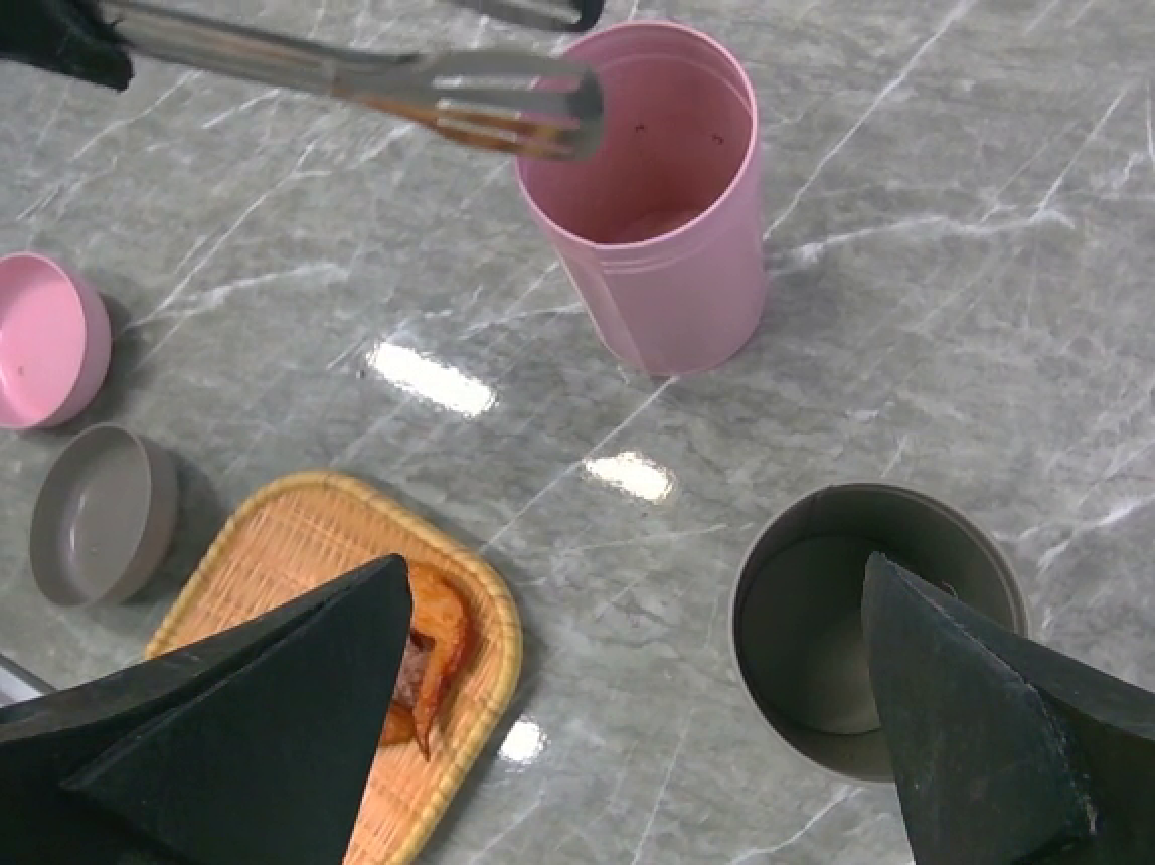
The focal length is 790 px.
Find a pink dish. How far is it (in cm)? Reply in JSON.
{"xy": [55, 330], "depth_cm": 51.9}
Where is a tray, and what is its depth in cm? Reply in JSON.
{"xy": [310, 528], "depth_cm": 46.0}
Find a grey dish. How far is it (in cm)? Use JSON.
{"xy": [105, 517], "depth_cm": 49.5}
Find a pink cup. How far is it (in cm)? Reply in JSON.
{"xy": [677, 131], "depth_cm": 40.1}
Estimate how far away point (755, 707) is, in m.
0.273
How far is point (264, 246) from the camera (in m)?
0.522
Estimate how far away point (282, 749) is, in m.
0.100
